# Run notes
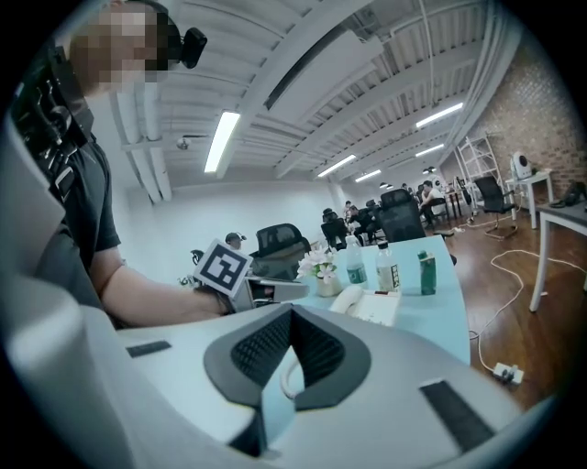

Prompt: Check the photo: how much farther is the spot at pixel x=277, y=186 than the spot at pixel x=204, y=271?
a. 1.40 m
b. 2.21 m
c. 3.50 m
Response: c

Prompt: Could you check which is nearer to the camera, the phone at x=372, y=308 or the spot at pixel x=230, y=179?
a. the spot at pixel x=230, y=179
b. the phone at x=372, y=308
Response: b

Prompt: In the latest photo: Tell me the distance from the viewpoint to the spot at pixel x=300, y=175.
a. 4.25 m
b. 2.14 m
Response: a

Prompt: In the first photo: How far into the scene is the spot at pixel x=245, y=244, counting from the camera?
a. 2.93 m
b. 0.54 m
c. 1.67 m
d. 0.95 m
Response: a

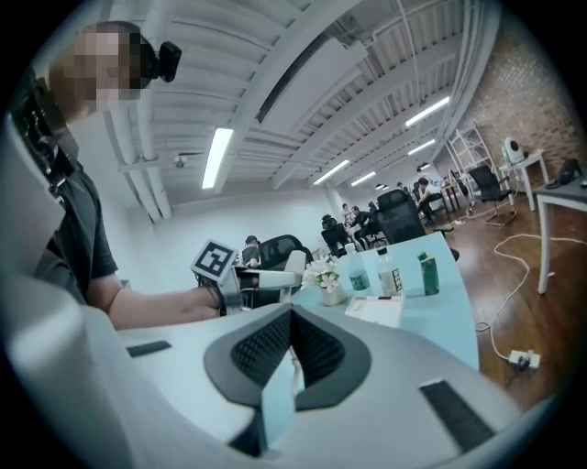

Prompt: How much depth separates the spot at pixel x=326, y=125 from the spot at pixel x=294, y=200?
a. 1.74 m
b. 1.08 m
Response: a

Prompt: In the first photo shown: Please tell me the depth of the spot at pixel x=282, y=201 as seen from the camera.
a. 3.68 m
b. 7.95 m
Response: a

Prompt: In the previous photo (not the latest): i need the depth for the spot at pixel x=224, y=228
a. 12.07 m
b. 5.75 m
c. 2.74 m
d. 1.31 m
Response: c

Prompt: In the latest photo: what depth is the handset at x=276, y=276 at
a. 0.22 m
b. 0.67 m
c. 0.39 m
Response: a

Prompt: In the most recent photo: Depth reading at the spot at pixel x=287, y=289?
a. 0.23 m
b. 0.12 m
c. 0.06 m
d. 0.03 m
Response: a

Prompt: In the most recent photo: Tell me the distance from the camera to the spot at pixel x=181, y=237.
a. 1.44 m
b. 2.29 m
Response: b

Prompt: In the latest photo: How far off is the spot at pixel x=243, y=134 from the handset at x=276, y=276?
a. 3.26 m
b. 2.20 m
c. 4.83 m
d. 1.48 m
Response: b

